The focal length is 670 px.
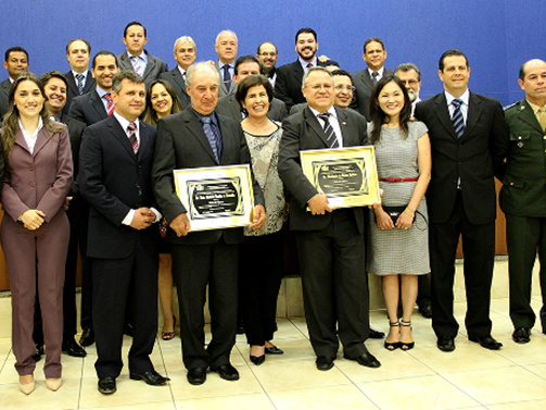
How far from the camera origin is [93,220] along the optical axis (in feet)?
11.9

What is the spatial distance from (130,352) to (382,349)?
1611mm

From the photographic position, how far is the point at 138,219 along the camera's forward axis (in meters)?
3.54

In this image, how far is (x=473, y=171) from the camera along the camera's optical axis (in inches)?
167

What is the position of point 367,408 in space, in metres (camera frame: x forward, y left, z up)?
(3.33, -0.47, -1.01)

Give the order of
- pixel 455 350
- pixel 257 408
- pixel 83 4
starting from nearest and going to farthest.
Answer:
pixel 257 408
pixel 455 350
pixel 83 4

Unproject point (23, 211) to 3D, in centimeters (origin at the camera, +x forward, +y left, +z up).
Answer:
(350, 133, -3)

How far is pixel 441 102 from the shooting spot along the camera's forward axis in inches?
170

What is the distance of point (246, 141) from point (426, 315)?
2104mm

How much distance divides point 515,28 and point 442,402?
5.70 meters

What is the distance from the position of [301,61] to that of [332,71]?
940 millimetres

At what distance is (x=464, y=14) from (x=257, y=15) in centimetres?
238

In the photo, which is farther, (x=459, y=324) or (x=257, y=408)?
(x=459, y=324)

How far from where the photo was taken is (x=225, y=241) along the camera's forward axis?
374 centimetres

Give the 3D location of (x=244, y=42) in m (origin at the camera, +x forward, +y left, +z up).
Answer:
(7.31, 0.31, 1.78)

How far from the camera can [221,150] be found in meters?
3.78

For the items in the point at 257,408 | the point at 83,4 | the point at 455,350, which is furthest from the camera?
the point at 83,4

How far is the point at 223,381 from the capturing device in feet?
12.3

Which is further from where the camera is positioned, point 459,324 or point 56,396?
point 459,324

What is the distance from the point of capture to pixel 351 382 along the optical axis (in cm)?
371

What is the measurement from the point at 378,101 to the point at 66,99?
2210 mm

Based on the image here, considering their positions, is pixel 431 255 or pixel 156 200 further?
pixel 431 255

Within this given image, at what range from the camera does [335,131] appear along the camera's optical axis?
402cm
